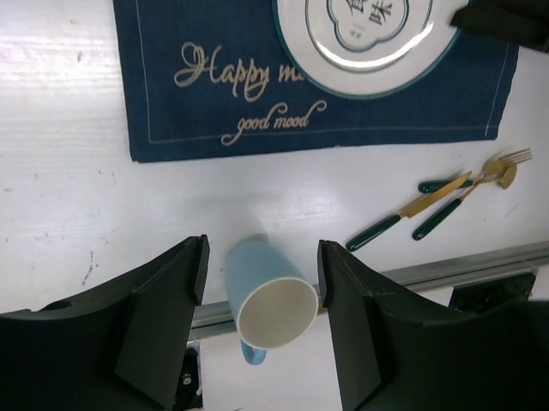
camera depth of the point at [348, 223] (mm): 432
estimated depth of the point at [206, 86] (mm): 315
the point at [395, 293] z-depth (mm): 86
the point at [10, 308] camera distance (mm): 332
measured depth of the point at [435, 77] (mm): 393
the point at [10, 308] ↔ the point at [435, 77] distance (mm): 523
